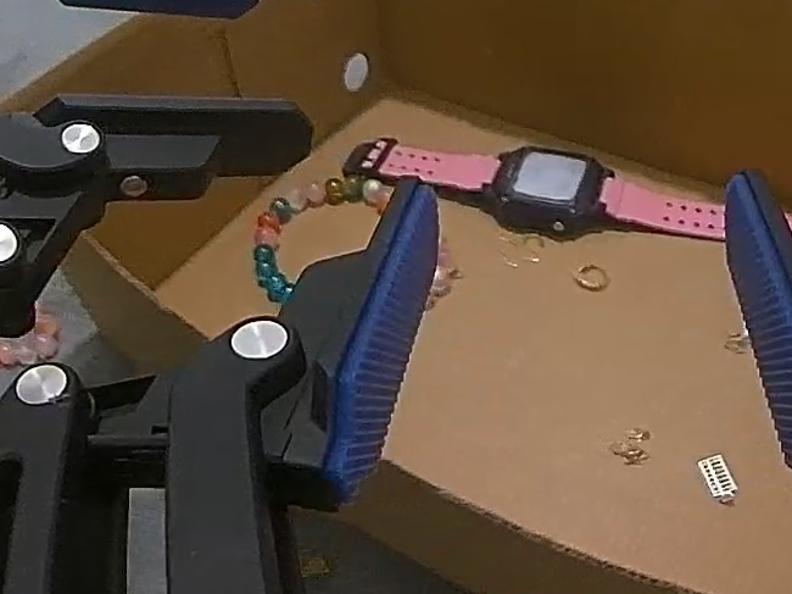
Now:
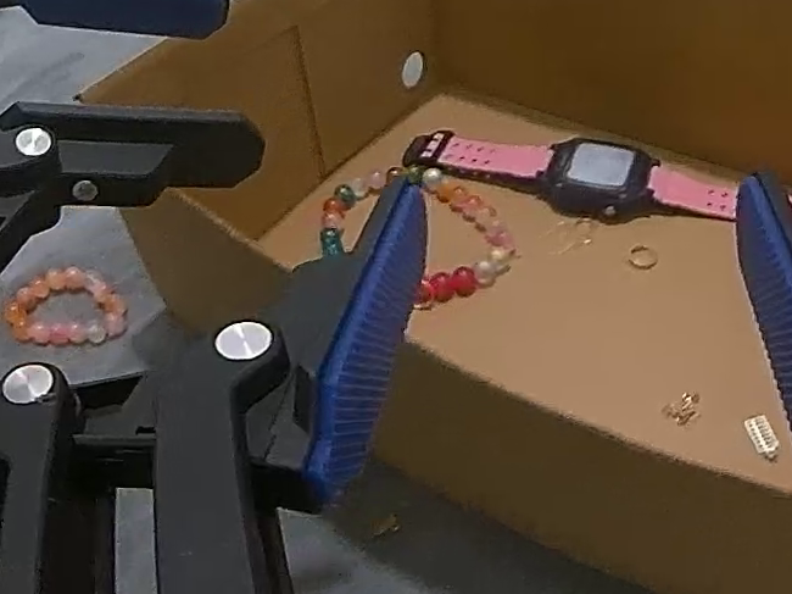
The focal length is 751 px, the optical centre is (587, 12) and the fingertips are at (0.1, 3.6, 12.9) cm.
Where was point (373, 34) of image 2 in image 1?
[310, 36]
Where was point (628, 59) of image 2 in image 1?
[579, 62]
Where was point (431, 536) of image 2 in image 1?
[358, 581]
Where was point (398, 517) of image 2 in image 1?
[327, 560]
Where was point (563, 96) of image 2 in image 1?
[513, 101]
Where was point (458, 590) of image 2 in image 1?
out of view
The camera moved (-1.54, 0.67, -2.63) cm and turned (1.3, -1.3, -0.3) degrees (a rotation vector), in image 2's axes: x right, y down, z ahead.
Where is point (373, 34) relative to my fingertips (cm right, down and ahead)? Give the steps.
In image 1: (310, 36)
Lens distortion: too large to triangulate
Depth ≈ 36.4 cm
Right of the camera ≈ -10.7 cm
Down from the camera ≈ 1.1 cm
Offset = (right, down, depth) − fingertips = (-10.7, 1.1, 36.4) − (0.1, 3.6, 12.9) = (-10.8, -2.5, 23.5) cm
Between the fingers? no
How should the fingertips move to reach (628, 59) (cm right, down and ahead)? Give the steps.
In image 1: (579, 62)
Lens distortion: small
Without the rotation = (579, 62) rotated by (-1.3, 1.3, 0.3) degrees = (596, 79)
Parallax in x = 596 − 628 = -32 px
Pixels from centre = 596 − 587 = 9 px
Depth = (focal length × move right − pixels from centre × move ahead) ÷ parallax = (751 × (-1.54) − 9 × (-2.63)) ÷ (-32) = (-1156.54 − (-23.67)) ÷ (-32) = -1132.87 ÷ (-32) = 35.4 cm
Right of the camera = (x − centre x) × depth ÷ focal length = (628 − 587) × 35.4 ÷ 751 = 1.9 cm
Down from the camera = (y − centre y) × depth ÷ focal length = (59 − 12) × 35.4 ÷ 751 = 2.2 cm
Offset = (right, down, depth) − fingertips = (1.9, 2.2, 35.4) − (0.1, 3.6, 12.9) = (1.8, -1.4, 22.5) cm
Between the fingers? no
